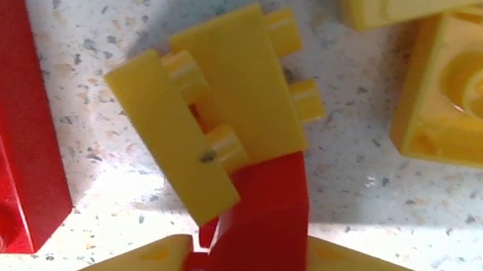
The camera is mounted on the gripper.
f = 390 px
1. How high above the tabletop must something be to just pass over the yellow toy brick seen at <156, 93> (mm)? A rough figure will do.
around 32 mm
